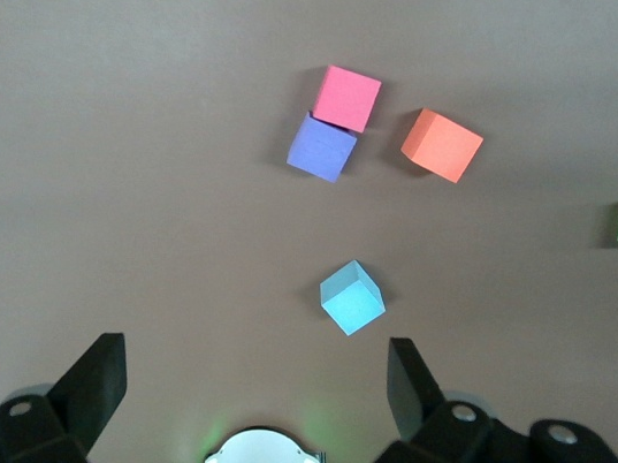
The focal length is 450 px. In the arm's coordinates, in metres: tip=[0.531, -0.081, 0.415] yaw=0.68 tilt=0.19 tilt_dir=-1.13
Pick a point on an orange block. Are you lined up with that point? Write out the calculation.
Orange block: pixel (439, 145)
Spot straight below the gripper: (290, 159)
Error right in the image ≈ 0.170 m
Error up in the image ≈ 0.015 m
Image right, in the arm's axes = (cos(yaw), sin(yaw)) = (cos(0.68), sin(0.68)) = (0.778, 0.629)
Image up, in the arm's axes = (-sin(yaw), cos(yaw)) = (-0.629, 0.778)
Move = error right × image right + error up × image up = 0.170 × (0.778, 0.629) + 0.015 × (-0.629, 0.778) = (0.123, 0.119) m
New position = tip + move = (0.531, -0.081) + (0.123, 0.119) = (0.654, 0.038) m
Length of the move = √(0.123² + 0.119²) = 0.171 m
Lined up (within 0.02 m)? 0.171 ≥ 0.02, so no
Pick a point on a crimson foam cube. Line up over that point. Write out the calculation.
Crimson foam cube: pixel (346, 95)
Spot straight below the gripper: (290, 159)
Error right in the image ≈ 0.063 m
Error up in the image ≈ 0.074 m
Image right, in the arm's axes = (cos(yaw), sin(yaw)) = (cos(0.68), sin(0.68)) = (0.778, 0.629)
Image up, in the arm's axes = (-sin(yaw), cos(yaw)) = (-0.629, 0.778)
Move = error right × image right + error up × image up = 0.063 × (0.778, 0.629) + 0.074 × (-0.629, 0.778) = (0.002, 0.097) m
New position = tip + move = (0.531, -0.081) + (0.002, 0.097) = (0.533, 0.016) m
Length of the move = √(0.002² + 0.097²) = 0.097 m
Already lined up (within 0.02 m)? 0.097 ≥ 0.02, so no
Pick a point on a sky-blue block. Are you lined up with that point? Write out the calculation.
Sky-blue block: pixel (352, 301)
Spot straight below the gripper: (290, 159)
Error right in the image ≈ 0.077 m
Error up in the image ≈ -0.187 m
Image right, in the arm's axes = (cos(yaw), sin(yaw)) = (cos(0.68), sin(0.68)) = (0.778, 0.629)
Image up, in the arm's axes = (-sin(yaw), cos(yaw)) = (-0.629, 0.778)
Move = error right × image right + error up × image up = 0.077 × (0.778, 0.629) + (-0.187) × (-0.629, 0.778) = (0.178, -0.097) m
New position = tip + move = (0.531, -0.081) + (0.178, -0.097) = (0.709, -0.178) m
Length of the move = √(0.178² + (-0.097)²) = 0.203 m
Lined up (within 0.02 m)? 0.203 ≥ 0.02, so no
